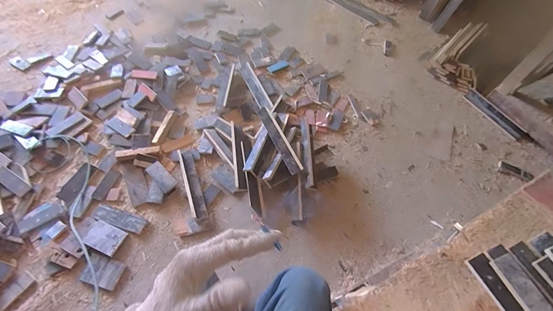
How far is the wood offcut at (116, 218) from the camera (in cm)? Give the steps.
Edges: (94, 210), (145, 226)
True size: about 24.2 cm
Apparent size = sqrt((145 - 94)^2 + (226 - 210)^2) = 53 px
Focal length: about 290 px
Depth = focal length * true size / apparent size = 290 * 24.2 / 53 = 132.4 cm
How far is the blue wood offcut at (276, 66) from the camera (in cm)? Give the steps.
Edges: (267, 70), (287, 62)
True size: about 13.6 cm
Apparent size = sqrt((287 - 267)^2 + (70 - 62)^2) = 22 px
Depth = focal length * true size / apparent size = 290 * 13.6 / 22 = 179.3 cm
